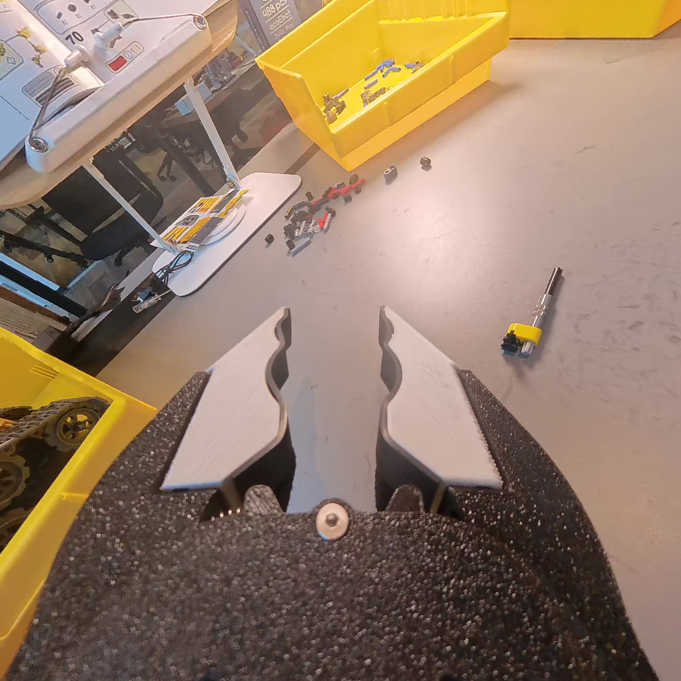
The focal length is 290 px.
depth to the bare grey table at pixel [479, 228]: 21.6 cm
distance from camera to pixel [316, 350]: 21.8 cm
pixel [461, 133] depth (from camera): 29.3 cm
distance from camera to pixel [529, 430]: 13.7 cm
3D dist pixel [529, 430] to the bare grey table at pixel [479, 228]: 15.1 cm
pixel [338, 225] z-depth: 29.6 cm
